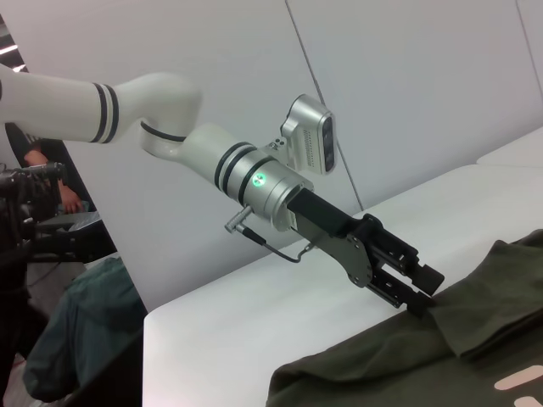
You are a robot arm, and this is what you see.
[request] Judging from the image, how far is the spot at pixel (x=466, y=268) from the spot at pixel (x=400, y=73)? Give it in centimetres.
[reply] 46.5
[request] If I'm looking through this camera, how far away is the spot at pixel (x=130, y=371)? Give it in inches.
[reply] 29.6
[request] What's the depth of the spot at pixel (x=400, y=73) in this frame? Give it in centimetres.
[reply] 89.1
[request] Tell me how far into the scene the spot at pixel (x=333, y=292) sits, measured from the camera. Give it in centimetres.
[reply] 60.9
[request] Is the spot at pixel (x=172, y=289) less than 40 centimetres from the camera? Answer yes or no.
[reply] no
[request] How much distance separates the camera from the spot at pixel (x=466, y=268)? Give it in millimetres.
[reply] 530
